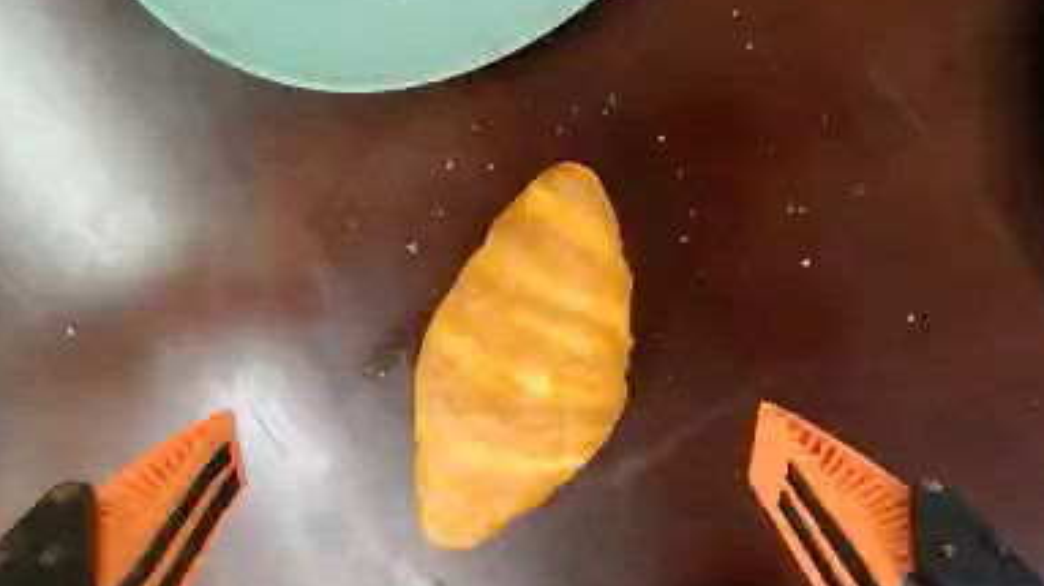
What's the distance to the croissant at (522,363) from the camera position?
(a) 19.5 cm (b) 11.4 cm
(a)
What is the real-world size of the croissant at (522,363) at its longest?
(a) 10.7 cm (b) 18.5 cm
(a)
Jaw opening for the croissant at (522,363)?
(a) 15.4 cm (b) 6.6 cm (c) 10.1 cm
(b)
